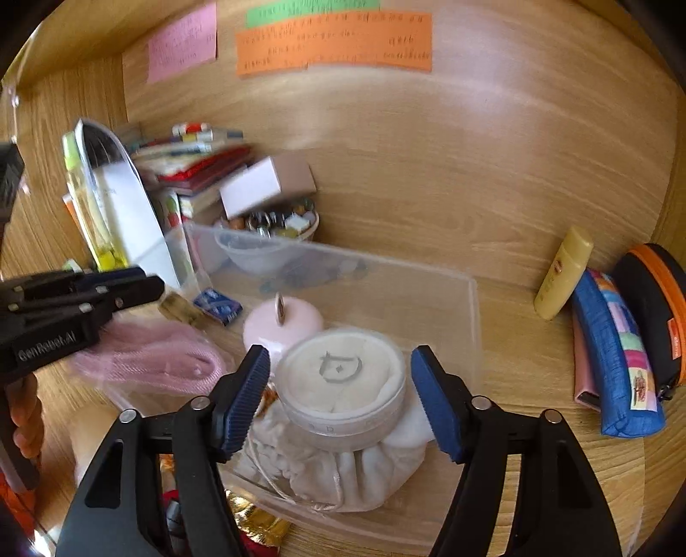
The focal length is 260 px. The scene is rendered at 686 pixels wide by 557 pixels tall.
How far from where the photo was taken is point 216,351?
0.17 m

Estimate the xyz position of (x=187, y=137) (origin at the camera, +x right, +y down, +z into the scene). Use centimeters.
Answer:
(-17.1, -16.6, 22.9)

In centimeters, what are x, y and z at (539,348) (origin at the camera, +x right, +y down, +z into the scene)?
(19.3, 6.1, 19.8)

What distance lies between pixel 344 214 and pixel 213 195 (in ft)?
0.47

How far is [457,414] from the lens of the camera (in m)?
0.07

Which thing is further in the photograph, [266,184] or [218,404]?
[266,184]

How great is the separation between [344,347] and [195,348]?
97mm

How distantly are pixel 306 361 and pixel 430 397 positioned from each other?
0.07m

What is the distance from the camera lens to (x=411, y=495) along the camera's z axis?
0.399 feet

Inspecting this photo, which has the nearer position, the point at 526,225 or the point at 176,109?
the point at 526,225

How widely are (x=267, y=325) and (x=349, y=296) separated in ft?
0.22

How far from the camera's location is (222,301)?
0.772ft

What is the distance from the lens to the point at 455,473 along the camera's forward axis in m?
0.13

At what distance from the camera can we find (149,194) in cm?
21.7

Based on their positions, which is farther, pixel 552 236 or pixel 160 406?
pixel 552 236

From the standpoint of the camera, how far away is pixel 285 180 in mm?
222

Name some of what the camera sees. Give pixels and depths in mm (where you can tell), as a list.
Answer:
- pink round case [283, 321]: 174 mm
- round white jar [343, 377]: 121 mm
- clear plastic bin [467, 300]
- white cloth pouch [343, 476]: 99 mm
- pink bubble-wrap bag [159, 360]: 119 mm
- yellow tube [562, 279]: 191 mm

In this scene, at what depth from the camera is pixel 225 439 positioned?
0.06 m
